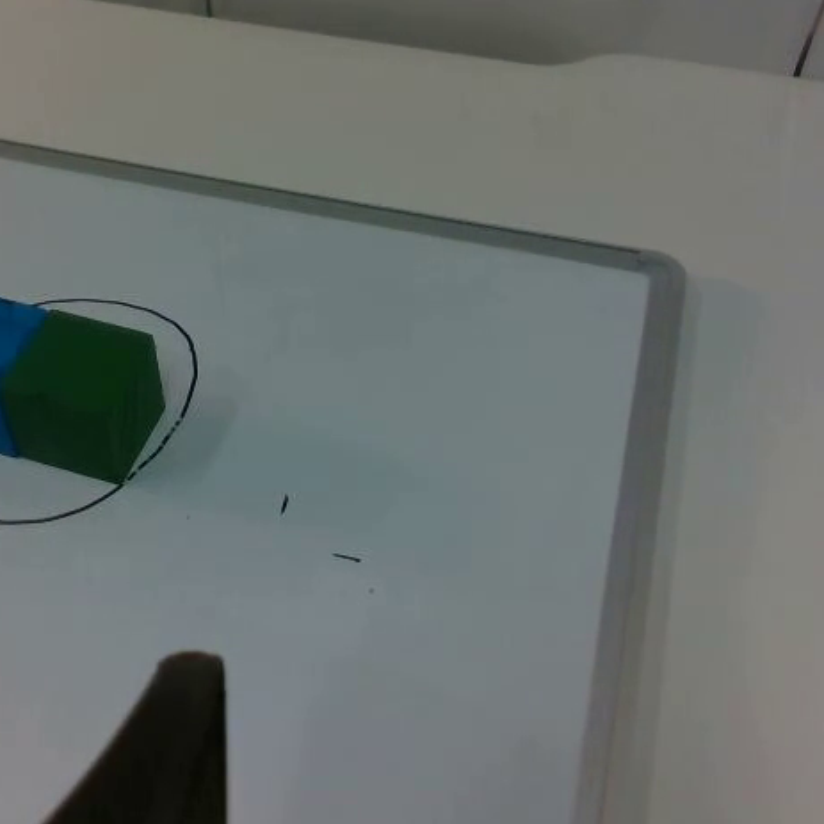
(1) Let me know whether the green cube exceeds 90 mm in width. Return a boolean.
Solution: false
